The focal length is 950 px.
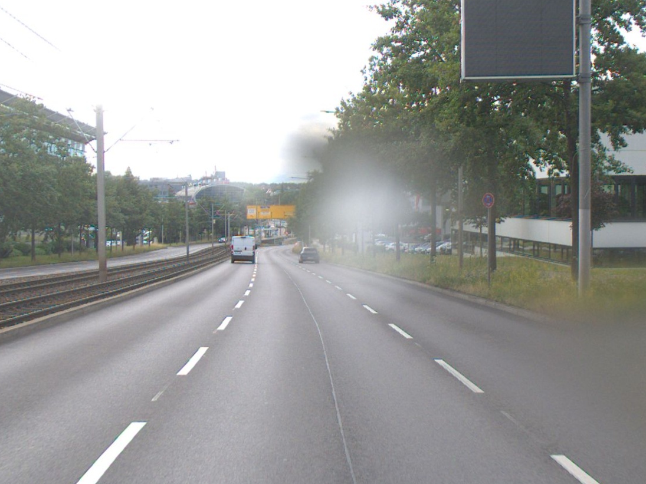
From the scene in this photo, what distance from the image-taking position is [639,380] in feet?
36.5

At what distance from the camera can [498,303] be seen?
24.2 metres

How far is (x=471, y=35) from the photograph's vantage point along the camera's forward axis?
20379mm

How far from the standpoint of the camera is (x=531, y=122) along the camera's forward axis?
28.0m

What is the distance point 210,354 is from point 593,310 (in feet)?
27.7

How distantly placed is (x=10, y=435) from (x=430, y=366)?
6054 mm

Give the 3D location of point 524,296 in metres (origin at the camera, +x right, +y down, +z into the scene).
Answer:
(4.93, 1.28, 23.32)

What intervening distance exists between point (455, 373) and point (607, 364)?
249cm

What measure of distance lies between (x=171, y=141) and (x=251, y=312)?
2218 cm

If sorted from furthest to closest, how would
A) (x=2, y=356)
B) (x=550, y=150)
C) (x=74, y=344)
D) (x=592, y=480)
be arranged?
(x=550, y=150) > (x=74, y=344) > (x=2, y=356) > (x=592, y=480)

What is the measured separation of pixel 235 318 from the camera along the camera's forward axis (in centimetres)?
1956

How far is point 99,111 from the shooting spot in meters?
41.8

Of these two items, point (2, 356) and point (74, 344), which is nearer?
point (2, 356)

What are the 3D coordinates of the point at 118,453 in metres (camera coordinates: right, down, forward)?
(-1.47, 1.45, 6.88)

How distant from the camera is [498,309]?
23.5 meters

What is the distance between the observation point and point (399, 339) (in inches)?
613

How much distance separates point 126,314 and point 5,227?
62649 millimetres

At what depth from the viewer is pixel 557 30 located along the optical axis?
20321mm

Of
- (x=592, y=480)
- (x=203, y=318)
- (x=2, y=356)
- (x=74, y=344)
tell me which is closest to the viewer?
(x=592, y=480)

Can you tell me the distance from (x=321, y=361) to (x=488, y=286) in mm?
14069

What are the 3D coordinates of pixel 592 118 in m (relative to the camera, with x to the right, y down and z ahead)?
(6.38, -2.78, 22.51)

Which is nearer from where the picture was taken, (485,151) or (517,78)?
(517,78)

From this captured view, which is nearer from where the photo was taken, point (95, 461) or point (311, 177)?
point (95, 461)
